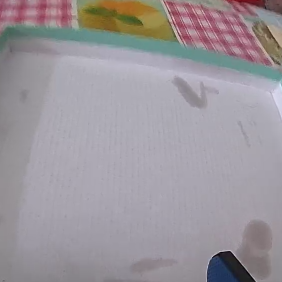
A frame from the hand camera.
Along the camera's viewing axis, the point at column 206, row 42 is 0.355 meters out.
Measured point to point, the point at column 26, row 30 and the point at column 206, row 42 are 0.208 meters apart.
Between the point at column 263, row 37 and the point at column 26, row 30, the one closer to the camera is the point at column 26, row 30.
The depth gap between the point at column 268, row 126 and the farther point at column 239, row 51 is 0.074 meters.
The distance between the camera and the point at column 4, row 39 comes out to 0.252 meters.
